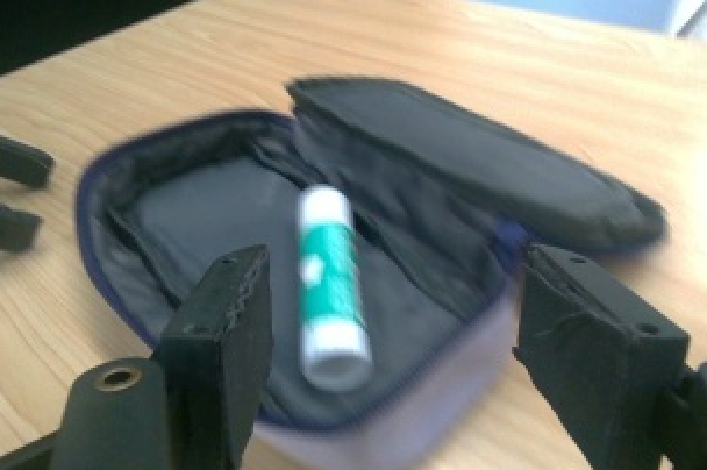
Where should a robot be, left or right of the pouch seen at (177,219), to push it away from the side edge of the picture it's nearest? left
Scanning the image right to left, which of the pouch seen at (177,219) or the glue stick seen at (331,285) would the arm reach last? the pouch
